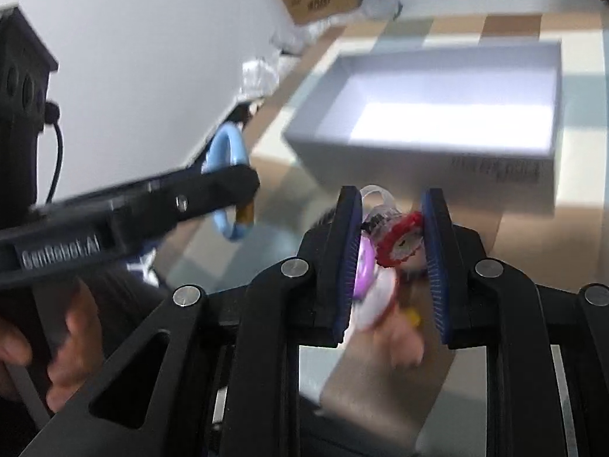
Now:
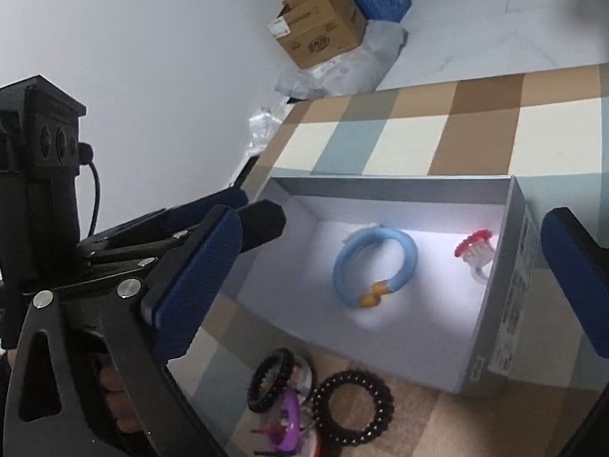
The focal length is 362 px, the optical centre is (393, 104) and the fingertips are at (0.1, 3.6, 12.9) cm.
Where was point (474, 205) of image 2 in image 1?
[525, 72]
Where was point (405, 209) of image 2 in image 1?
[464, 78]
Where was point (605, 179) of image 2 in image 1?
[608, 79]
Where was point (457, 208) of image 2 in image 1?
[511, 74]
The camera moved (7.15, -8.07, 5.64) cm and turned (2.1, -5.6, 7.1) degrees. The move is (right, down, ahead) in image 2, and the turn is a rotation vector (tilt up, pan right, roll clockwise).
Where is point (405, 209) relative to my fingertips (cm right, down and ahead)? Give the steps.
Match in image 1: (464, 78)
Lens distortion: small
With the camera's turn undone = (464, 78) rotated by (-2.1, 5.6, -7.1) degrees = (498, 80)
Disparity in y = 80 − 209 = -129 px
Pixels from centre = 80 − 104 = -24 px
Depth = (focal length × move down − pixels from centre × move ahead) ÷ disparity = (362 × (-8.07) − (-24) × 5.64) ÷ (-129) = (-2921.34 − (-135.36)) ÷ (-129) = -2785.98 ÷ (-129) = 21.6 cm
Right of the camera ≈ 0.8 cm
Down from the camera ≈ 6.4 cm
Offset = (right, down, depth) − fingertips = (0.8, 6.4, 21.6) − (0.1, 3.6, 12.9) = (0.7, 2.8, 8.7) cm
Is that point where the fingertips would close? no
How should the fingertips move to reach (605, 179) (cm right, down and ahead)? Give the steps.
Match in image 1: (608, 79)
Lens distortion: too large to triangulate
Estimated depth ≈ 18.6 cm
Right of the camera ≈ 12.7 cm
Down from the camera ≈ 4.5 cm
Offset = (right, down, depth) − fingertips = (12.7, 4.5, 18.6) − (0.1, 3.6, 12.9) = (12.6, 0.9, 5.7) cm
Is that point where the fingertips would close? no
